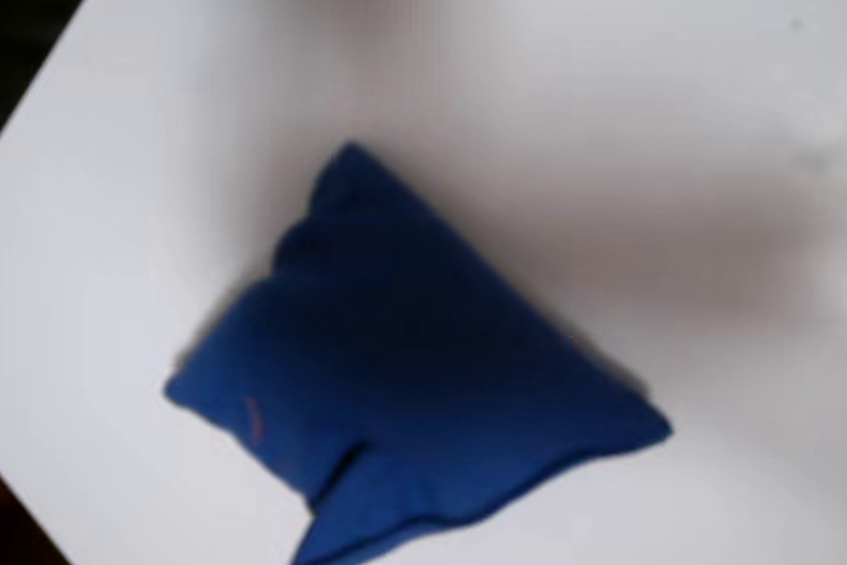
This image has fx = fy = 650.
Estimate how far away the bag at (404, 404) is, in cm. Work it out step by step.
True size ≈ 8.7 cm
Endpoints: (311, 511), (509, 286)
Size in pixels = √((509 − 311)² + (511 − 286)²) = 300 px
Depth = focal length × true size / size in pixels = 650 × 8.7 / 300 = 18.8 cm
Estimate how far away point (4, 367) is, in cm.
26.2
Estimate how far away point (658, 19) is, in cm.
14.4
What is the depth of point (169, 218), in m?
0.21
